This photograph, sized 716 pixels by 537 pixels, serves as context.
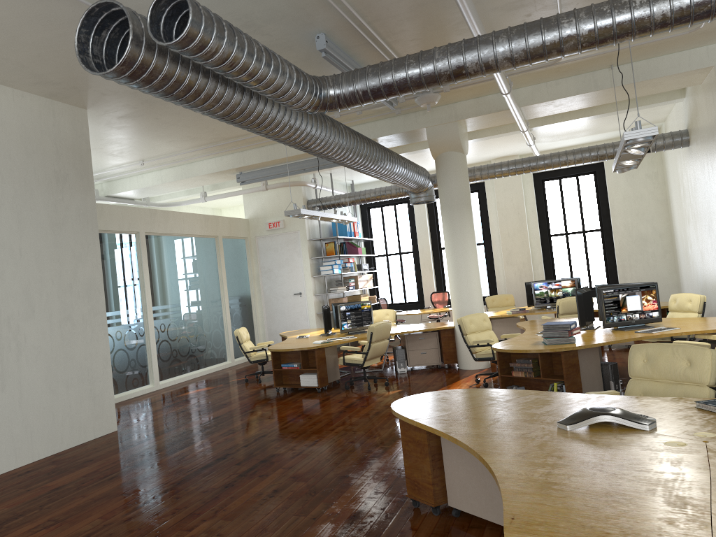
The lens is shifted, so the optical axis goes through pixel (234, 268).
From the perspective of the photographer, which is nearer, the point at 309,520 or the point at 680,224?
the point at 309,520

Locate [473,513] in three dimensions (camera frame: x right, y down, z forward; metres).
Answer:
(1.61, 1.65, 4.17)

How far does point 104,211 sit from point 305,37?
213 inches

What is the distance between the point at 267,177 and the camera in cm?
1251

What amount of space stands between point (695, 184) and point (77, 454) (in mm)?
11233

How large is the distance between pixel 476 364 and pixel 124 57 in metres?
8.42

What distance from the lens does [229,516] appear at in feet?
15.8

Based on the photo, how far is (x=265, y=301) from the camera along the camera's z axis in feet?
51.3

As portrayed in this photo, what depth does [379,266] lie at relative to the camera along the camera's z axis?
2349cm

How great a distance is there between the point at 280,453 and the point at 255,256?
375 inches

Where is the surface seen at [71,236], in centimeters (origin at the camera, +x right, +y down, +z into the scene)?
(-212, -42, 809)

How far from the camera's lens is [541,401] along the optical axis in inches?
172

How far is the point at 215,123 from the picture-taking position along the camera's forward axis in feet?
32.7

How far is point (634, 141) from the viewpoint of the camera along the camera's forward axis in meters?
6.52

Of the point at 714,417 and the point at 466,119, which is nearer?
the point at 714,417

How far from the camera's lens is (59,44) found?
6.38 metres

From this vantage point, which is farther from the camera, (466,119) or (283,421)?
(466,119)

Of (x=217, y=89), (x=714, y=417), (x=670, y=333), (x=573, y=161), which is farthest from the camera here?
(x=573, y=161)

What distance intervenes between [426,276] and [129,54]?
1446cm

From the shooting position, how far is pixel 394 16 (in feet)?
21.5

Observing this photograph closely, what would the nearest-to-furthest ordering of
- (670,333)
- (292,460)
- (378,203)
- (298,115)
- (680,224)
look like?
(292,460)
(298,115)
(670,333)
(680,224)
(378,203)

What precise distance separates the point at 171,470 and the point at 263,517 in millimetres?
1769

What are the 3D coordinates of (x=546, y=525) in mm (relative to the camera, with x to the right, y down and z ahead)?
(1172, 965, 2328)
